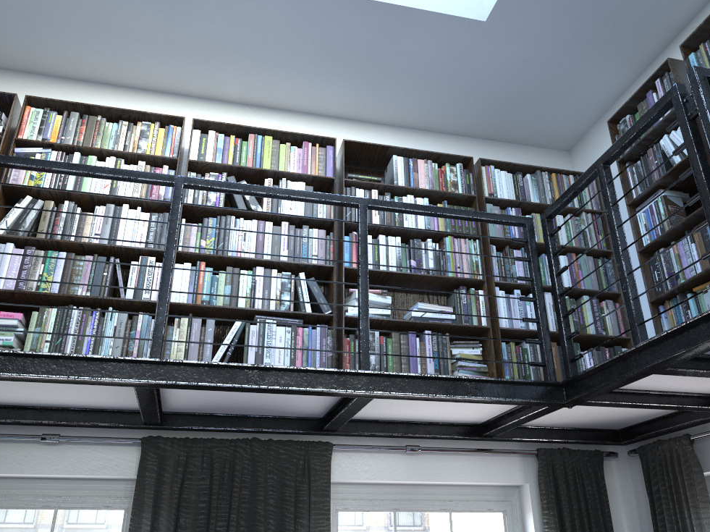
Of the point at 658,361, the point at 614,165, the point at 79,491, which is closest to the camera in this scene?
the point at 658,361

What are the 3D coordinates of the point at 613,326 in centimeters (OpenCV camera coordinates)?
(155, 36, 384)

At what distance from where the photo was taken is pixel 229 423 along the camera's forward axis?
3.30 meters

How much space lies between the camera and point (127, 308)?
10.8 ft

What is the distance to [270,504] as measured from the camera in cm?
316

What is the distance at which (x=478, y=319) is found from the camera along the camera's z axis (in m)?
3.65

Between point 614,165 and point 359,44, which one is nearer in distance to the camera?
point 359,44

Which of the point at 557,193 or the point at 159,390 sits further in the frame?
the point at 557,193

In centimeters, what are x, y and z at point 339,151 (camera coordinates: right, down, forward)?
(-9, -72, 398)

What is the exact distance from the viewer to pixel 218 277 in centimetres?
338

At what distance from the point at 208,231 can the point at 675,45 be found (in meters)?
2.88

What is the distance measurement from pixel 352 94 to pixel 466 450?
2273 mm

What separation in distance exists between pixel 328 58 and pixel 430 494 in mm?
2575

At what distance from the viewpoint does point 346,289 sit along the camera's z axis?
3808 mm

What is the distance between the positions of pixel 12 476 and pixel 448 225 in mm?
2630

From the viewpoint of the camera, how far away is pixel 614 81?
400 cm

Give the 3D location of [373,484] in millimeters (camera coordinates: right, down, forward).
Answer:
(98, 1182, 3527)

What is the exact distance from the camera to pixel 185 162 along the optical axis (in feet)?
12.8

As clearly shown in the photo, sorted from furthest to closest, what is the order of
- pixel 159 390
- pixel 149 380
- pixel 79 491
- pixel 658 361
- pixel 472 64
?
pixel 472 64, pixel 79 491, pixel 159 390, pixel 149 380, pixel 658 361

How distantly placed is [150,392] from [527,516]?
220 cm

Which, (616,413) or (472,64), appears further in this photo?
(472,64)

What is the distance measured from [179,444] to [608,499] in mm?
2319

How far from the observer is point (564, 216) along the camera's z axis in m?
4.21
